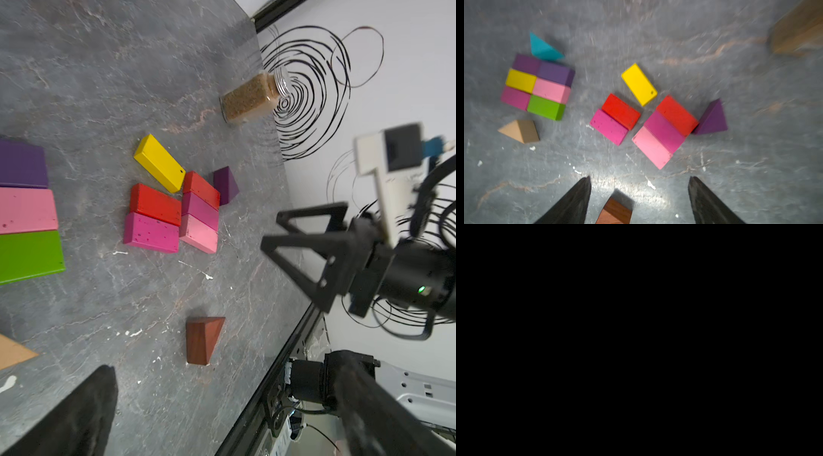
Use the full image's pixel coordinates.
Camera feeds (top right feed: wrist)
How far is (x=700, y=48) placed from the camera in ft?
0.685

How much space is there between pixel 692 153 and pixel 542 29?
1.172 feet

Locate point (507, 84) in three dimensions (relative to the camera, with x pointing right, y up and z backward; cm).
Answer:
(-24.6, 4.7, -23.4)

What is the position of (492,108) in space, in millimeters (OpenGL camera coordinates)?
(-294, 6, -251)

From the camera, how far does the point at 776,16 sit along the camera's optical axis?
0.198m

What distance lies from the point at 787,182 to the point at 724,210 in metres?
0.205

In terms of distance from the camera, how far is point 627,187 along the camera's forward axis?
20.4cm

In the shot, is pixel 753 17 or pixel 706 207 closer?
pixel 706 207

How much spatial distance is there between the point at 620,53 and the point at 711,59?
154mm

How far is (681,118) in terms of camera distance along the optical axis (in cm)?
18.8

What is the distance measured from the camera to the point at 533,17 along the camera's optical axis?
25.9 cm

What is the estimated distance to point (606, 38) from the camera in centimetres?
23.3

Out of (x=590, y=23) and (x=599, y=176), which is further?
(x=590, y=23)

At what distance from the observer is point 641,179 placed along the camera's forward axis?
202 mm

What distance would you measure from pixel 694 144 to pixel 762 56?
0.545 feet

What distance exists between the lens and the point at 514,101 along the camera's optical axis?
22.8 centimetres

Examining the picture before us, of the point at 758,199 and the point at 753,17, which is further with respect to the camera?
the point at 753,17
